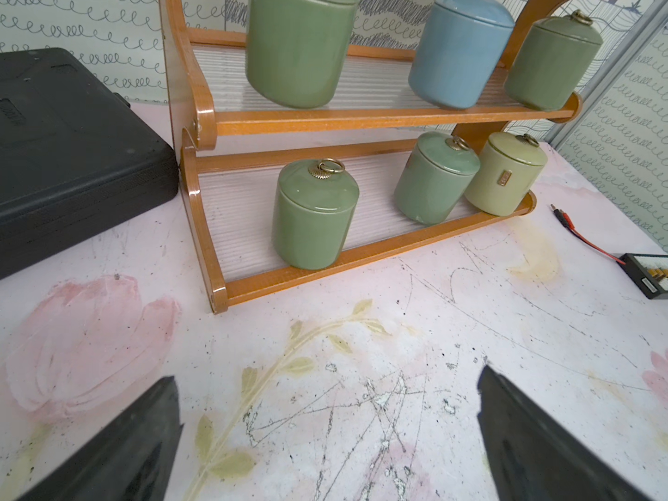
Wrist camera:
As the gripper's camera sees it, which way, up or down, to aim at the light blue tea canister at [468, 28]?
Answer:
up
Determine the left-right offset of the light blue tea canister at [468, 28] from the fingertips.
Answer:
4.6 inches right
For the bottom-tier sage green canister at [317, 194], what's the left/right correction for the gripper?
Answer:
0.5 inches left
With 10 inches more along my pointing direction, would I still be short of the bottom-tier sage green canister at [317, 194]?
Answer:
no
How much approach distance remains between the fingertips and the light blue tea canister at [468, 28]?
Answer:
9.4 inches
